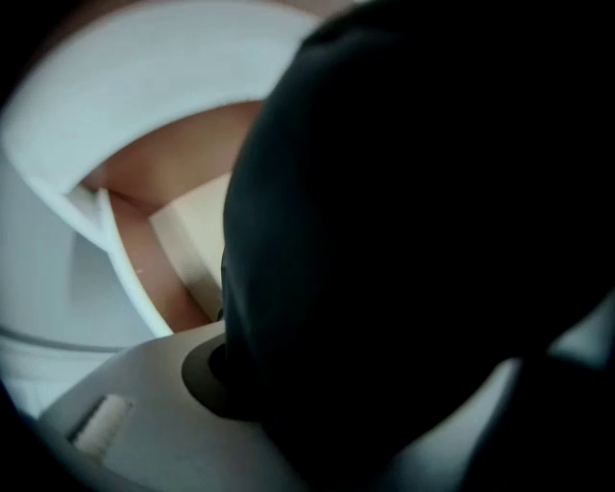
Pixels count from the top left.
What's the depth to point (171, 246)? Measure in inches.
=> It's 6.0 in away.
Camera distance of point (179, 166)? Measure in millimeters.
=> I'd say 140 mm.
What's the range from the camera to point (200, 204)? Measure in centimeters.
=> Approximately 17.3 cm.
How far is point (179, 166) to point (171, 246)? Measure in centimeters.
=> Around 10.6 cm, point to point.
